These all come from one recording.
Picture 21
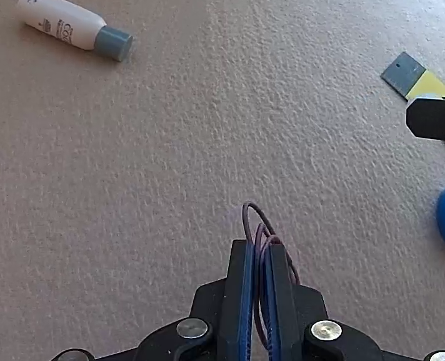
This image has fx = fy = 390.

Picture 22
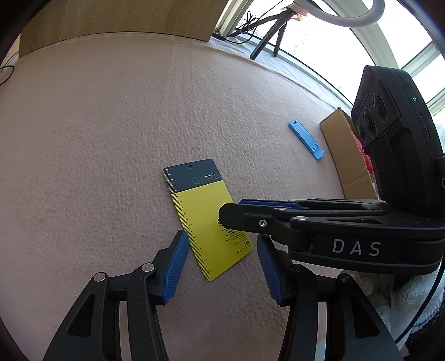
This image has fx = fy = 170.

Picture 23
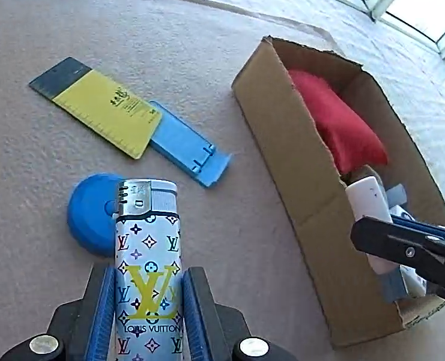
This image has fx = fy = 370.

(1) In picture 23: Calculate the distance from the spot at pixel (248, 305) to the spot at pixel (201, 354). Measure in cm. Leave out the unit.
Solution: 15.8
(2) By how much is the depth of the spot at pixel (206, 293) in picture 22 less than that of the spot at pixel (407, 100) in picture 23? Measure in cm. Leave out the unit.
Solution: 53.5
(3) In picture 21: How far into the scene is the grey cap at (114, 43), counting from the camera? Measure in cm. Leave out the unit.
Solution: 18.8
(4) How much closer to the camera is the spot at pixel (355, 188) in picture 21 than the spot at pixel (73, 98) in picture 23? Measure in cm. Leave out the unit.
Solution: 3.8
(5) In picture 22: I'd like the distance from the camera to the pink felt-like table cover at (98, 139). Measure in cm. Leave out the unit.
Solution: 12.0
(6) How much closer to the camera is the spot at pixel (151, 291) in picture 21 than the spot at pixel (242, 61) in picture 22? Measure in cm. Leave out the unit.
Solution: 13.0
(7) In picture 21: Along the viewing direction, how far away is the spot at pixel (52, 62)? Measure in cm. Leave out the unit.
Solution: 18.8
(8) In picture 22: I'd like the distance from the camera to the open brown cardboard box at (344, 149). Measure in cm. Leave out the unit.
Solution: 25.2
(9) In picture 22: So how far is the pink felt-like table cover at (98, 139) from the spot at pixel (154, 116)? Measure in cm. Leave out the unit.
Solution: 6.3
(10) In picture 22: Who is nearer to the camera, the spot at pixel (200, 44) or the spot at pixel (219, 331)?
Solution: spot at pixel (219, 331)
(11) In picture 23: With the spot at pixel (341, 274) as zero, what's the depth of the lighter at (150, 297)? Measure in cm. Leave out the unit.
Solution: -13.2
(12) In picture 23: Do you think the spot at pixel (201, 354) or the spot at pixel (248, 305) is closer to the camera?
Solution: spot at pixel (201, 354)
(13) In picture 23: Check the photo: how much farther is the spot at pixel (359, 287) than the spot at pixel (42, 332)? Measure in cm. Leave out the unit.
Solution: 7.3
